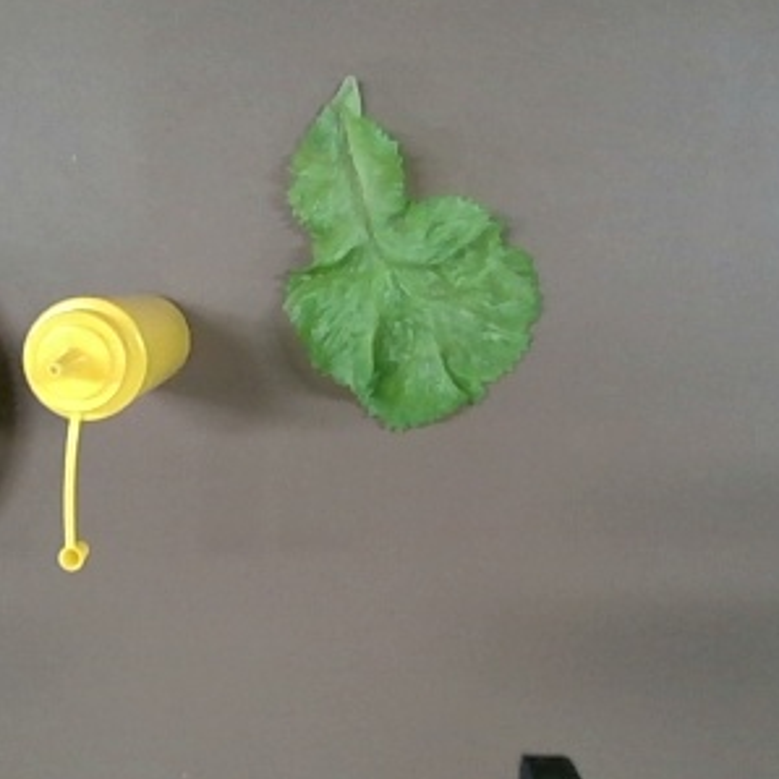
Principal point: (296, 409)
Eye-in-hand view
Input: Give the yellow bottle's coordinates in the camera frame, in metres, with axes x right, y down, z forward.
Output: [-0.075, -0.022, 0.376]
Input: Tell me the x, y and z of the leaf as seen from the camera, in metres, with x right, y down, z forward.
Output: [0.058, -0.054, 0.503]
